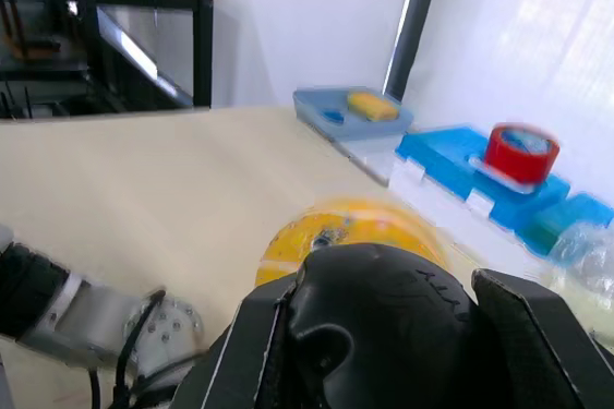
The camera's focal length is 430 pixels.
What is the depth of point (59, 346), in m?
0.282
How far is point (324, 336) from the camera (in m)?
0.070
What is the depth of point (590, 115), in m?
0.734
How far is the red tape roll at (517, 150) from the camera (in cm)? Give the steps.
Real size ≈ 9.2 cm
Edge pixels: (490, 138), (551, 166)
Size in the image = √((551 - 490)² + (166 - 138)²) = 67 px
Depth = focal length × real size / size in the image = 430 × 9.2 / 67 = 59.0 cm
